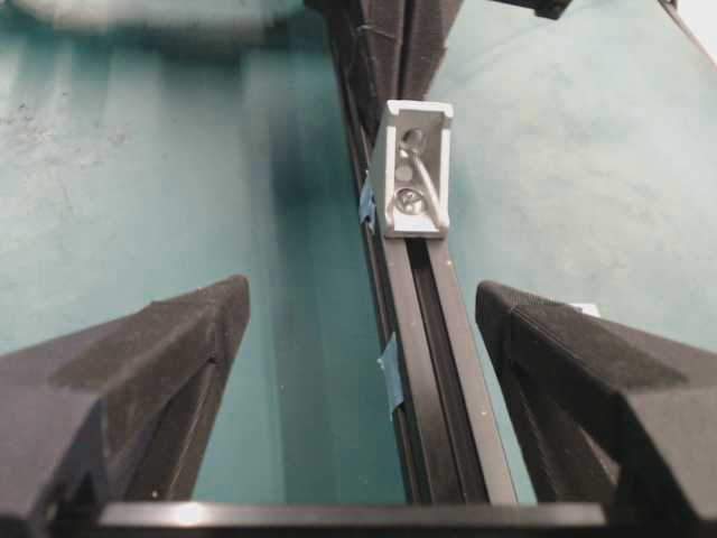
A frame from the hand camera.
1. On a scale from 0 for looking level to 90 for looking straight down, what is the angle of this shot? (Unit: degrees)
About 48 degrees
